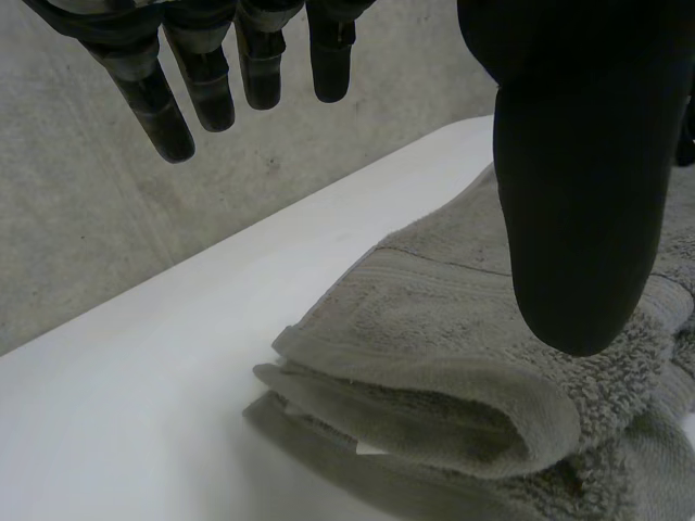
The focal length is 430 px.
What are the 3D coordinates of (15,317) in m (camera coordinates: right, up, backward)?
(-0.412, -0.066, -0.522)

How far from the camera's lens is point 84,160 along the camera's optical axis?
528 mm

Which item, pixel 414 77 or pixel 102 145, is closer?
pixel 102 145

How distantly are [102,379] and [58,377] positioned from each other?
0.213 feet

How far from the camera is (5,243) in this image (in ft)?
1.650

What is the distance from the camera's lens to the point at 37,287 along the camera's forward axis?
0.528 meters

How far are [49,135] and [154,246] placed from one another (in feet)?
0.588

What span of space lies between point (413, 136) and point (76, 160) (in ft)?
1.762

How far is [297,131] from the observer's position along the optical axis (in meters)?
0.669

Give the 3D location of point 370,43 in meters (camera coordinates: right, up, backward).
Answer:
(0.037, 0.367, -0.705)

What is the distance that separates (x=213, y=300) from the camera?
1.517 feet

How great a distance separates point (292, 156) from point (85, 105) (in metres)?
0.283

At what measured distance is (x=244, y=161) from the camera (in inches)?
25.01

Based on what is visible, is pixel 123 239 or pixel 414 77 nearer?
pixel 123 239

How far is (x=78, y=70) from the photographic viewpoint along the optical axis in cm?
50.6

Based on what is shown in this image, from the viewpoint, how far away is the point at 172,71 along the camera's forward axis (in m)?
0.555

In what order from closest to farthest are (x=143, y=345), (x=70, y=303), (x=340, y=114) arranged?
(x=143, y=345), (x=70, y=303), (x=340, y=114)
